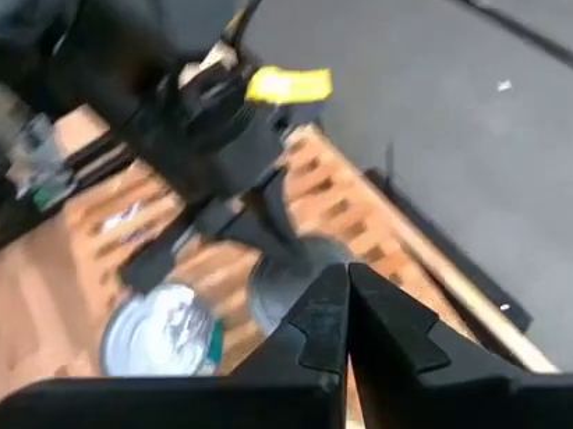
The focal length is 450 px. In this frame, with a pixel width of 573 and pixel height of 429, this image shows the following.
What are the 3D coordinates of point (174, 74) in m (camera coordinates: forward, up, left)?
(0.227, 0.070, 0.055)

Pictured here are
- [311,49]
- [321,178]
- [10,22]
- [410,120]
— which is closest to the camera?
[10,22]

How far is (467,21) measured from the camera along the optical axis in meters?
1.905

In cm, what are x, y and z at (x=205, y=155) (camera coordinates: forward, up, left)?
(27.0, 3.5, 4.7)

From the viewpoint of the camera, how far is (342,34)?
202.7cm

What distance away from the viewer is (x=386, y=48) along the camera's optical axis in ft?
6.309

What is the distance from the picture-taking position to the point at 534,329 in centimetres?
124.3

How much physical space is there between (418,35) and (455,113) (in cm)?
47.3

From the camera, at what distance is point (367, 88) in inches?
72.10

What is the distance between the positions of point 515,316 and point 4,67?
0.841 m

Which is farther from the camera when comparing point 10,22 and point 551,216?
point 551,216

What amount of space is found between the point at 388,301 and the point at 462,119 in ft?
5.710

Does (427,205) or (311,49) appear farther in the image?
(311,49)

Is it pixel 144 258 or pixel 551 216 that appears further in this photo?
pixel 551 216

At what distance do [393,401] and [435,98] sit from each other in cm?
182.4

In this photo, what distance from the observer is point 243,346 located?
0.346 m

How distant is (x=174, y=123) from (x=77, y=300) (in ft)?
1.365

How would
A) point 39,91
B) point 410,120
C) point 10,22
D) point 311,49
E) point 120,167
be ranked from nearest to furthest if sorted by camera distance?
point 10,22
point 39,91
point 120,167
point 410,120
point 311,49

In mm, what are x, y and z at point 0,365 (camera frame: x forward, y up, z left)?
(574, -186, 351)

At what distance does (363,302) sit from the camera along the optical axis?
84mm

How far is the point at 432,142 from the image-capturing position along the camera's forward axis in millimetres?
1630

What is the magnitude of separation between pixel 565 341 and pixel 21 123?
138.2 centimetres

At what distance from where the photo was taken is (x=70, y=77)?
254 mm
